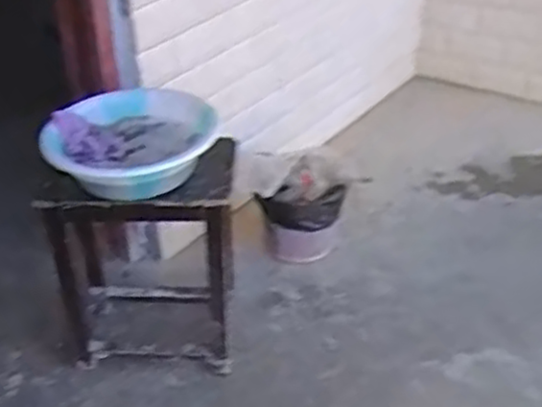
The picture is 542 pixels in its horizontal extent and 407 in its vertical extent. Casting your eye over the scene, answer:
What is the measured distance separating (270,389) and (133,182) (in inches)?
22.70

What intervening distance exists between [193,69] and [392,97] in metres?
1.085

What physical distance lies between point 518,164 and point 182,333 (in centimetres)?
129.0

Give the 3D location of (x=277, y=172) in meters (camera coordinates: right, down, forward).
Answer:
(0.008, -0.073, 1.797)

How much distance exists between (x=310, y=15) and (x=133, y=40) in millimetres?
700

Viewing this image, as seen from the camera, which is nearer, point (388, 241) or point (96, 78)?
point (96, 78)

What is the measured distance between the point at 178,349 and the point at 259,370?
188mm

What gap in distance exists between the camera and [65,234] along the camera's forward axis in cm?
136.7

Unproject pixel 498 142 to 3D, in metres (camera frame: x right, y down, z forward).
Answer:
(0.698, -0.184, 2.453)

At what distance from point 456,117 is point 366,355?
1133 mm

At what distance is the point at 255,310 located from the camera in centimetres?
177.2

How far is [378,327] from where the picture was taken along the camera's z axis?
1768mm

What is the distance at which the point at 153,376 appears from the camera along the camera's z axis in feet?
5.137

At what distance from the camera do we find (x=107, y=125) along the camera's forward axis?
4.742 feet

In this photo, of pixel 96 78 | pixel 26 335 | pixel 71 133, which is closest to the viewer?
pixel 71 133

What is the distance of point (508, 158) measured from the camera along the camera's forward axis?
2.419 meters

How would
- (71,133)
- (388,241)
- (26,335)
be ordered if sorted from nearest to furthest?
(71,133) < (26,335) < (388,241)

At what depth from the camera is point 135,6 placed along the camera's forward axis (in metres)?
1.542

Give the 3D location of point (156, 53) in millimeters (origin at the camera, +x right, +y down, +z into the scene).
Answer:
(-264, -338, 1642)

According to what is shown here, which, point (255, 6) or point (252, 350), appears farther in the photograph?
point (255, 6)

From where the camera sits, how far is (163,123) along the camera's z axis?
4.707 ft

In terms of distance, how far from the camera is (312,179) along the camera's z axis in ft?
5.958

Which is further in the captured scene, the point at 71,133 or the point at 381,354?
the point at 381,354
